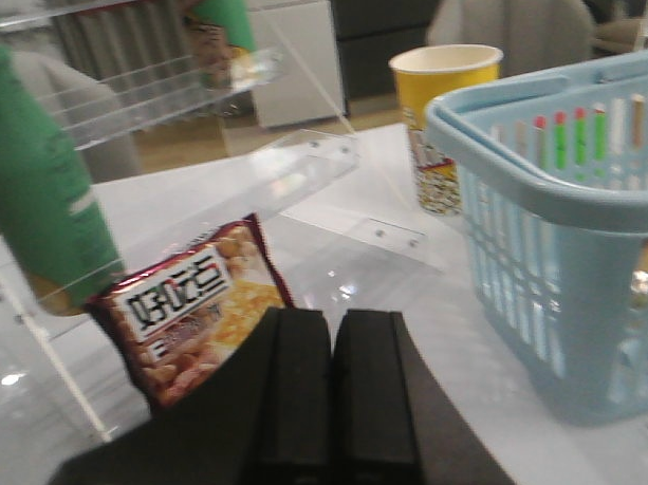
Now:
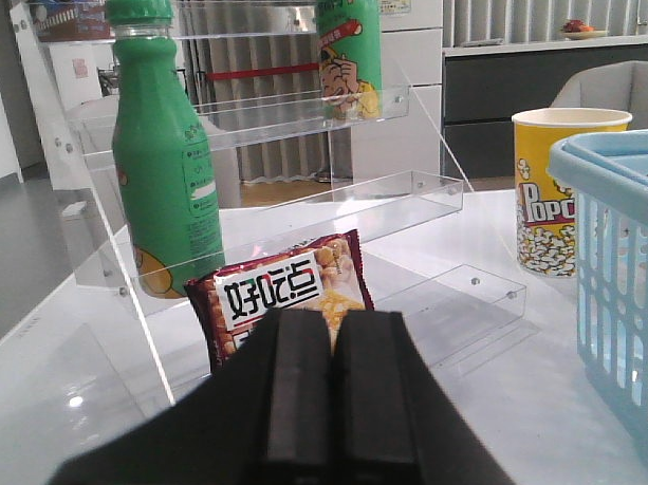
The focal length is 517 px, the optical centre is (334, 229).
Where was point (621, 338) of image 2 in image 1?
[506, 285]
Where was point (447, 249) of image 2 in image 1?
[352, 199]
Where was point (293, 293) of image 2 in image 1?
[200, 291]
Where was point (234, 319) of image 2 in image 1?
[143, 330]
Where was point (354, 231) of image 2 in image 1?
[253, 216]
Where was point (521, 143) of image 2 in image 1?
[404, 91]
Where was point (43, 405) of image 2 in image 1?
out of view
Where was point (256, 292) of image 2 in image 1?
[161, 298]
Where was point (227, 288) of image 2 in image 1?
[130, 302]
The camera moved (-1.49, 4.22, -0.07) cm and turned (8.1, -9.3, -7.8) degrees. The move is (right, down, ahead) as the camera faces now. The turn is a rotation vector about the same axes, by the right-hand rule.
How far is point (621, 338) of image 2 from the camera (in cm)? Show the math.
In image 1: (506, 285)
Lens distortion: small
Without the rotation = (506, 285) rotated by (-8.1, 9.3, 7.8) degrees = (597, 399)
Parallax in y = 399 - 338 = 61 px
Pixels from centre = 399 - 229 = 170 px
Depth = (focal length * move down - pixels from centre * move ahead) / parallax = (517 * 4.22 - 170 * (-0.07)) / 61 = (2181.74 - (-11.9)) / 61 = 2193.64 / 61 = 36.0 cm
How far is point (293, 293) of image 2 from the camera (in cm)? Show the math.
In image 1: (200, 291)
Lens distortion: small
Without the rotation = (200, 291) rotated by (-8.1, 9.3, 7.8) degrees = (272, 351)
Parallax in y = 351 - 293 = 58 px
Pixels from centre = 351 - 229 = 122 px
Depth = (focal length * move down - pixels from centre * move ahead) / parallax = (517 * 4.22 - 122 * (-0.07)) / 58 = (2181.74 - (-8.54)) / 58 = 2190.28 / 58 = 37.8 cm
